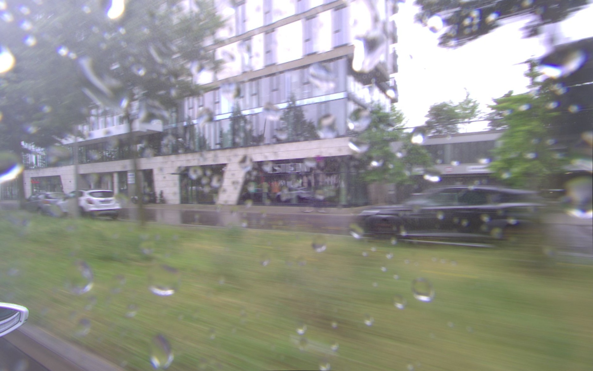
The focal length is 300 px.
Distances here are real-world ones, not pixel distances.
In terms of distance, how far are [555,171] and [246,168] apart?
21.7m

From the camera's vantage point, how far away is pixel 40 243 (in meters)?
7.81

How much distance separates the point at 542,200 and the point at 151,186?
115ft

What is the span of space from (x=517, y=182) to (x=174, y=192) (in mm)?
27945

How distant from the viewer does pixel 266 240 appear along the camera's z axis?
5.96m

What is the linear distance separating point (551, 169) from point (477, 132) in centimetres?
2442

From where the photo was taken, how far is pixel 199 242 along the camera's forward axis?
22.2 feet

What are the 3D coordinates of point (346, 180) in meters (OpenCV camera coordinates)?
(3.35, -0.70, 20.51)

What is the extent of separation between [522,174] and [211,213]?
58.3 ft

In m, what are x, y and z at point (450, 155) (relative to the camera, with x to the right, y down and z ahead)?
(13.27, -2.93, 26.21)

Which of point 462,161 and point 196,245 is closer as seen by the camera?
point 196,245

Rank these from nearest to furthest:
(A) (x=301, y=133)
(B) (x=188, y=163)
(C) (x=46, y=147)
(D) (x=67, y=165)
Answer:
(C) (x=46, y=147) < (A) (x=301, y=133) < (B) (x=188, y=163) < (D) (x=67, y=165)

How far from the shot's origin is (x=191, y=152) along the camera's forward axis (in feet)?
92.6

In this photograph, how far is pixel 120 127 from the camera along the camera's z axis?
29797mm

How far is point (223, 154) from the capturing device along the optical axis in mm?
25789

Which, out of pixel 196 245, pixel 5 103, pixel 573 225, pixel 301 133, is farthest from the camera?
pixel 301 133

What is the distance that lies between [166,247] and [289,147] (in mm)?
16778

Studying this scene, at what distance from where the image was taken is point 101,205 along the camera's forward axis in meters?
15.6

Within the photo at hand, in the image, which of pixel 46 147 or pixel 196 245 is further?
pixel 46 147

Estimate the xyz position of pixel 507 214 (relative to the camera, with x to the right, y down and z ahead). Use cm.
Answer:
(456, 49, 656)

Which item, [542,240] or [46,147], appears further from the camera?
[46,147]

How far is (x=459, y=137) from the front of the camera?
25.8m

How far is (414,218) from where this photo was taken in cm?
736
